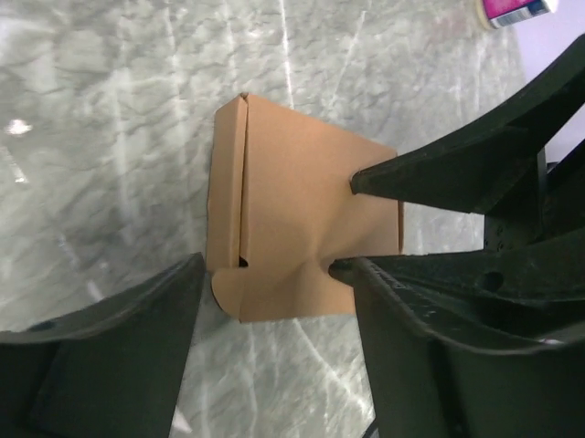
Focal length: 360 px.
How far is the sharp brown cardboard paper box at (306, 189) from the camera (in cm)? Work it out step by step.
True size: about 10.5 cm
Opposite edges: (301, 316), (309, 117)
Apparent size = sqrt((309 - 301)^2 + (316 - 117)^2) = 199 px
Distance = focal length * true size / apparent size = 360 * 10.5 / 199 = 19.0 cm
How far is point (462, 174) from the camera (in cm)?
18.0
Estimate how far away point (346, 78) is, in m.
0.256
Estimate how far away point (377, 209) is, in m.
0.225
